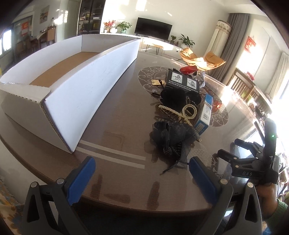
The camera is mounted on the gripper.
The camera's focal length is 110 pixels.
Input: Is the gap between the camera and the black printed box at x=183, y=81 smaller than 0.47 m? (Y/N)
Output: Y.
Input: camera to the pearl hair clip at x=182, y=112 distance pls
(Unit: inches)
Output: 8.3 in.
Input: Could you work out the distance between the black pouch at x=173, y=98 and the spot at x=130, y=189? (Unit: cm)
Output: 19.6 cm.
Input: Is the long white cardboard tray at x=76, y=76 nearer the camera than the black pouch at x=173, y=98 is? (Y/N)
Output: Y.
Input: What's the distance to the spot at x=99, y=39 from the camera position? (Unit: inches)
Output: 14.9 in.
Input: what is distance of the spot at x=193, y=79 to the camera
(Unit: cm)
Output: 28.2 cm.
